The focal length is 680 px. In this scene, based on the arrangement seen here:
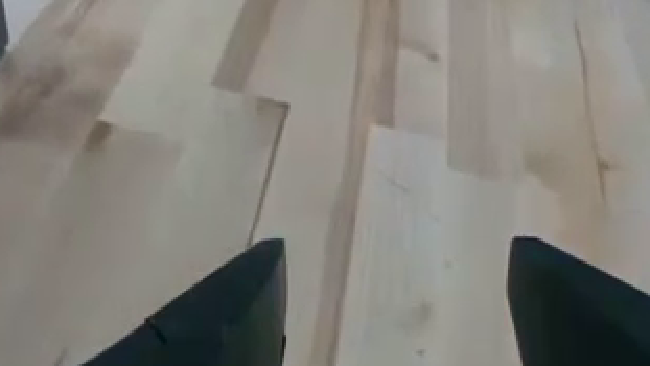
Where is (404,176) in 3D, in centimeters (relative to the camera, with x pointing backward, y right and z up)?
(-34.1, 4.0, 0.4)

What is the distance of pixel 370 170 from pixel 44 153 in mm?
153

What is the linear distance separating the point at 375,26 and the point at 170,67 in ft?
0.446

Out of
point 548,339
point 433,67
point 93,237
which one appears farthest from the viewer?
point 433,67

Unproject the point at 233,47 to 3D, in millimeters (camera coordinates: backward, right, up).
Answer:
(-384, -52, 78)

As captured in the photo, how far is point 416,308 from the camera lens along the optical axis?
291mm

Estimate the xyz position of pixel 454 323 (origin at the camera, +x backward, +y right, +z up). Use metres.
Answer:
(-0.289, 0.055, -0.059)

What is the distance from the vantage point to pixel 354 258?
0.302 meters

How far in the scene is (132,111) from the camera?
335 millimetres

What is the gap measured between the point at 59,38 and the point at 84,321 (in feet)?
0.562

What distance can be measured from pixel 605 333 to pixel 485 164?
0.948 ft

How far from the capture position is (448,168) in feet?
1.153

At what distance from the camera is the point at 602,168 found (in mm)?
375

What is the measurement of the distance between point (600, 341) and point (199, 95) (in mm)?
298

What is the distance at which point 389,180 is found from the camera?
338 mm

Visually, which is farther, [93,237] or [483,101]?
[483,101]

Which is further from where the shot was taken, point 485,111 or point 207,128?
point 485,111

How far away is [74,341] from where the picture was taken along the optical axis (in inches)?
9.96

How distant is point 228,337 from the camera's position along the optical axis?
0.072 metres

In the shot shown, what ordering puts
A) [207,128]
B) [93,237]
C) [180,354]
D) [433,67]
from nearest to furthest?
[180,354] → [93,237] → [207,128] → [433,67]

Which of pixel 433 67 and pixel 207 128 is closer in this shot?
pixel 207 128

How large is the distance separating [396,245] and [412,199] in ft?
0.101

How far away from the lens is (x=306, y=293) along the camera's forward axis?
0.285m
